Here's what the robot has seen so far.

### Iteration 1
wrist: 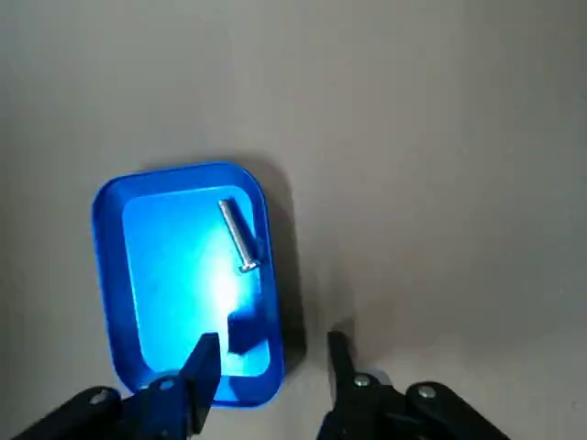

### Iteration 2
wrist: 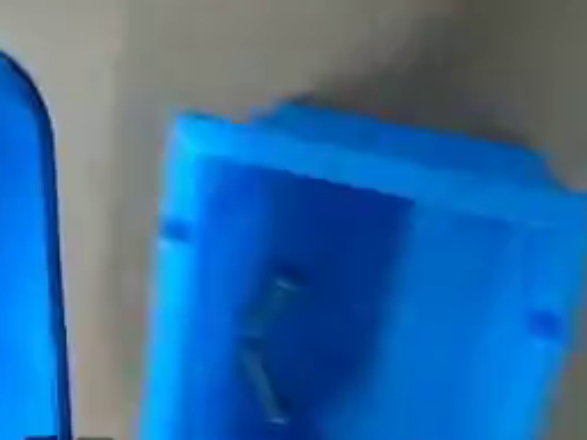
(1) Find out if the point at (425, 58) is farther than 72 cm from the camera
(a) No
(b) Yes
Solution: a
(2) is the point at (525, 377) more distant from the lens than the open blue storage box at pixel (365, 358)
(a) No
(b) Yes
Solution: a
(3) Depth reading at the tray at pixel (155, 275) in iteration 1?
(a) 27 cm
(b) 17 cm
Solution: b
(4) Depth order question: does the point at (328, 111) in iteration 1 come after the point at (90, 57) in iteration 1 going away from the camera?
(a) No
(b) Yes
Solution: a
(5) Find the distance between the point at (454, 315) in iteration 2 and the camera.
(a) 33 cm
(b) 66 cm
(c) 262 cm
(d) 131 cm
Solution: a
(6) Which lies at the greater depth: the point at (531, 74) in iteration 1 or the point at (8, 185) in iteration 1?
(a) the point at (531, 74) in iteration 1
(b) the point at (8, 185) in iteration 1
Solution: b
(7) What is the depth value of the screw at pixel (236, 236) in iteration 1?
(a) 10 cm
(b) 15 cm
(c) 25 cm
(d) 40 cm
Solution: b
